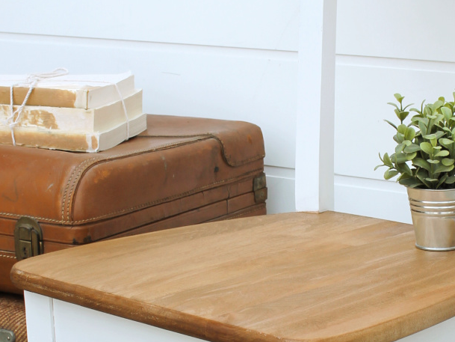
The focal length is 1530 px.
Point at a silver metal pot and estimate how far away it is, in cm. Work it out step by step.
Pixel: (439, 216)
Edges: (433, 248), (443, 189)
Apparent size = √((443 − 433)² + (248 − 189)²) = 60 px
Real size ≈ 5.9 cm
Distance = focal length × real size ÷ apparent size = 1530 × 5.9 ÷ 60 = 150.4 cm
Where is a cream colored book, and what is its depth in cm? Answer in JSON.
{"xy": [40, 91], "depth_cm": 172.6}
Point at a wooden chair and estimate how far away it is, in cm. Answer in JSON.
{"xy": [342, 272], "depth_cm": 145.1}
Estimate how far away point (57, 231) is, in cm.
162.0
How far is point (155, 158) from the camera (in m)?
1.689
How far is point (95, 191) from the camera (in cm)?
161.6
